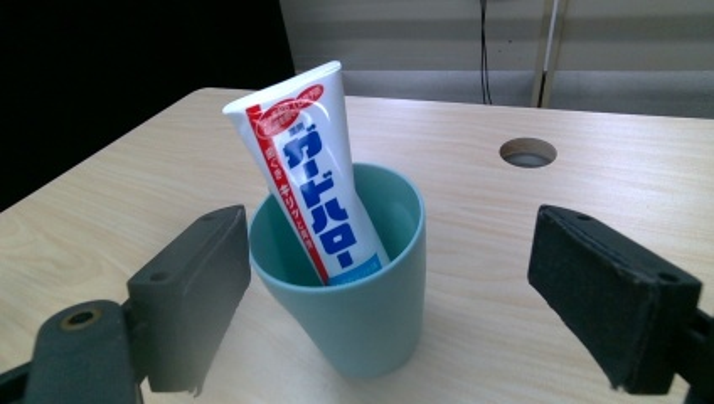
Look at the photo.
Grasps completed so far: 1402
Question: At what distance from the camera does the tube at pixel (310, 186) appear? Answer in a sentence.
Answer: Along the camera's viewing axis, the tube at pixel (310, 186) is 178 mm out.

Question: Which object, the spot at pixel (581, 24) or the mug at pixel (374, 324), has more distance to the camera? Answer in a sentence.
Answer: Of the spot at pixel (581, 24) and the mug at pixel (374, 324), the one sitting further away is the spot at pixel (581, 24).

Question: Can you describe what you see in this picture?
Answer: A white toothpaste tube with red and blue printing leans in a teal cup on a light wooden table, with two dark gripper fingers on either side.

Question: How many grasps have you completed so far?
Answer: 1402 grasps

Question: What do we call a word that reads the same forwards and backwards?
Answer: A word like that is called a palindrome.

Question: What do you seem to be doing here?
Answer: I seem to be either putting a toothpaste tube into a cup or about to pick it up.

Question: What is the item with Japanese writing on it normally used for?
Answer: Brushing teeth

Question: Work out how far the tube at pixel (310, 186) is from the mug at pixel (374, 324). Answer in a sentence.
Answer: distance from the tube at pixel (310, 186) to the mug at pixel (374, 324) is roughly 72 mm

